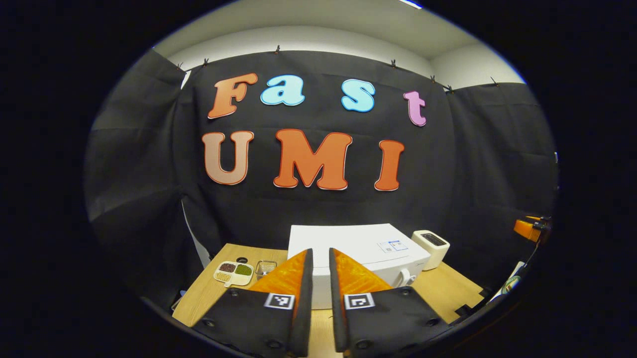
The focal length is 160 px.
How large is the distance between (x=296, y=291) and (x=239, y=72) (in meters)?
1.10

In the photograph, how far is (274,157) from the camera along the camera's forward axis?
0.73m

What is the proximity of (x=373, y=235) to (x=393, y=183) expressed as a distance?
17.35 inches

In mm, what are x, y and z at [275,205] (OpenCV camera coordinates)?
(-213, 131, 782)

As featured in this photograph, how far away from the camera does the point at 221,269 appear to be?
0.49 metres

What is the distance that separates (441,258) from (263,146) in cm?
106.9

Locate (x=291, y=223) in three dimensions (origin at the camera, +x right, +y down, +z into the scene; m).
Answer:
(-0.139, 0.246, 0.805)

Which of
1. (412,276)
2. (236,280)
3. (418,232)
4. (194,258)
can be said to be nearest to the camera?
(412,276)

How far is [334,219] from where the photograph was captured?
817mm

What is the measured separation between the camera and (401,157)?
805 mm

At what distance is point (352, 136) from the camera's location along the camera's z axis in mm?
750

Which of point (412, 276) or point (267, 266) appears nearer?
point (412, 276)

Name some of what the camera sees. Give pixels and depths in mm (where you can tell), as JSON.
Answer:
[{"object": "white microwave", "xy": [358, 243], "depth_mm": 451}, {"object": "small wire basket", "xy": [265, 267]}, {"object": "wooden table", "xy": [448, 288]}]

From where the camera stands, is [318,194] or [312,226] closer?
[312,226]

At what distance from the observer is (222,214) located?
2.629ft

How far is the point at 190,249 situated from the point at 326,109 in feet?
4.29

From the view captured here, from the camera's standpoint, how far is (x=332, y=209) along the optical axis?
80.7 cm

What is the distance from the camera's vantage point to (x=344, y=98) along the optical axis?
2.359ft
